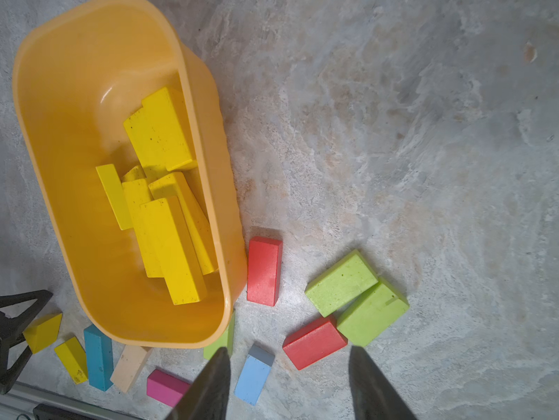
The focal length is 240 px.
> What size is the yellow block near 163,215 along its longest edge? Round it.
0.09 metres.
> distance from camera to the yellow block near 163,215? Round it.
0.20 metres.
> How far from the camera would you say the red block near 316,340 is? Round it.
0.23 metres.
